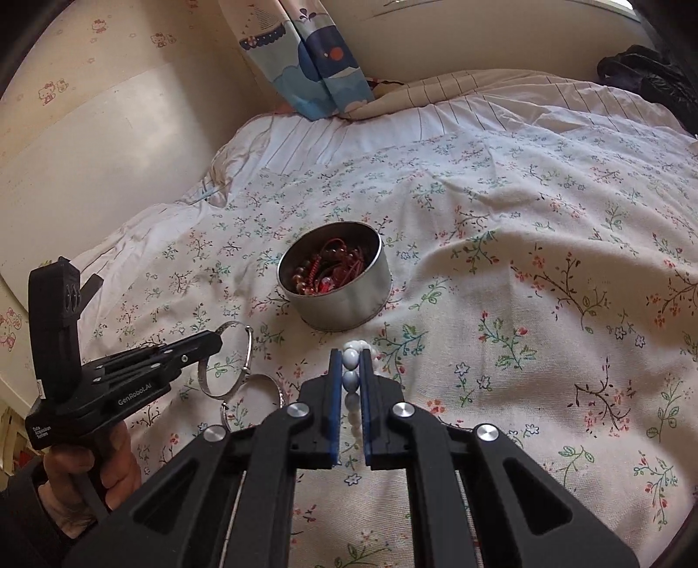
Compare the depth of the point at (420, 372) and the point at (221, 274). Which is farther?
the point at (221, 274)
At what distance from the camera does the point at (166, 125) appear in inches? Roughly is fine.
26 inches
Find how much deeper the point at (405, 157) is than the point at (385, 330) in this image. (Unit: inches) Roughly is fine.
9 inches
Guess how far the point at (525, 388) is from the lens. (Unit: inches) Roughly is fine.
5 inches
